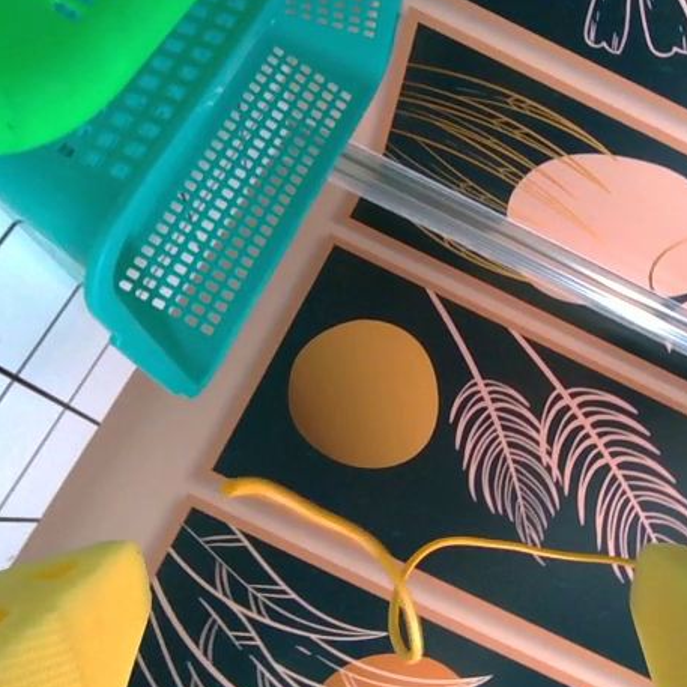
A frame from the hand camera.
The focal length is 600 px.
compared to the perforated green plastic basket at (9, 68), is the teal basket at (173, 203) farther from or closer to the camera?
farther
Would the teal basket at (173, 203) need to be nudged right or left to be horizontally centred in the image?
right
Is the perforated green plastic basket at (9, 68) left of the claw?
yes
Quick one: down or up in the image to get the gripper lined up with the perforated green plastic basket at (9, 68)?
up
